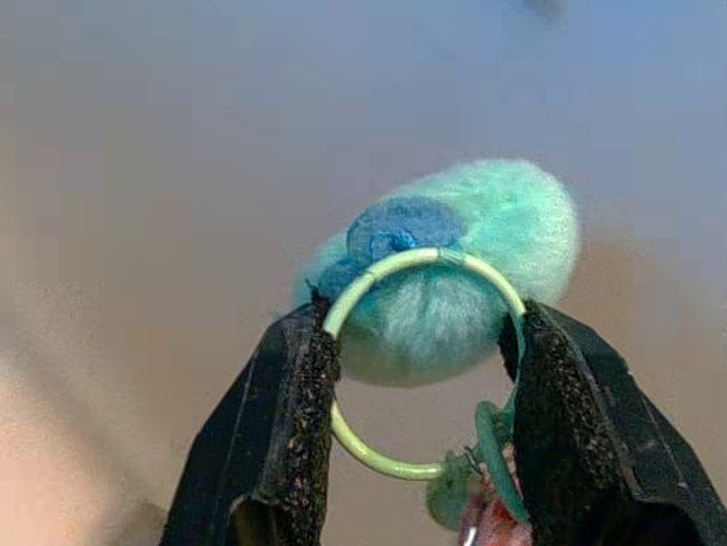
From where the camera sits, does pixel (625, 473) lie nearer than the teal pompom at (459, 274)? Yes or no? -> yes
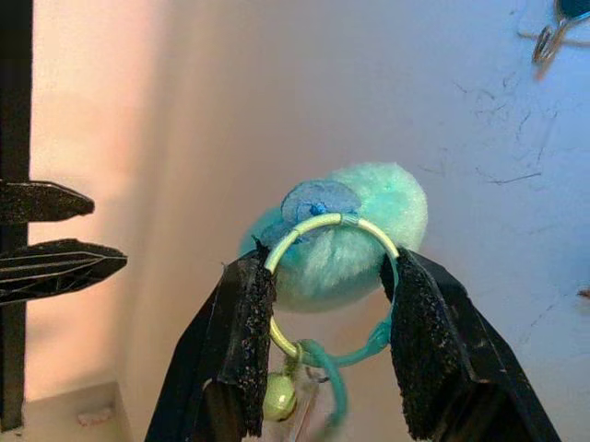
From where the camera sits, does pixel (407, 420) lie nearer than the pompom at (355, 234)? Yes or no? -> yes
